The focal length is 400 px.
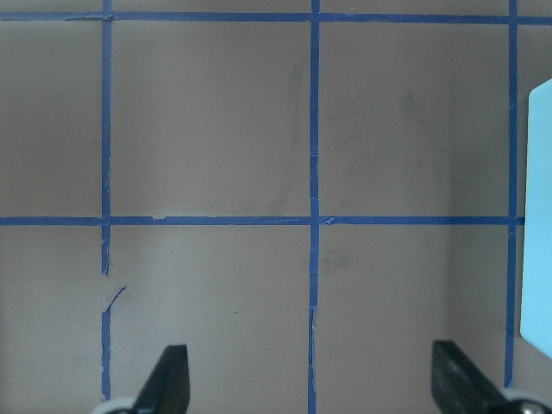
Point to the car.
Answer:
(540,220)

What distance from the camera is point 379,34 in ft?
1.547

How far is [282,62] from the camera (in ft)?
1.542

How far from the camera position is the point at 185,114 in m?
0.469

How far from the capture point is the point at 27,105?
0.465m

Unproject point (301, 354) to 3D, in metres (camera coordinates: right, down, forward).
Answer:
(0.024, 0.180, 0.479)

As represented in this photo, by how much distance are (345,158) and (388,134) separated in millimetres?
59

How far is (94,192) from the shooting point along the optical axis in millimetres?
469

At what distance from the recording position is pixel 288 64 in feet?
1.543

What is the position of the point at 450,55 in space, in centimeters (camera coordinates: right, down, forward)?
(20.2, -17.7, 47.4)

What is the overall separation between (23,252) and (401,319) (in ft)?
1.498

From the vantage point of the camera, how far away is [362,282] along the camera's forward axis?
0.479m

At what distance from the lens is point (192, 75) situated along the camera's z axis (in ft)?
1.536

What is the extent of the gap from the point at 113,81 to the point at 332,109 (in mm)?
259

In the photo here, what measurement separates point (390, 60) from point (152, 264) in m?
0.371
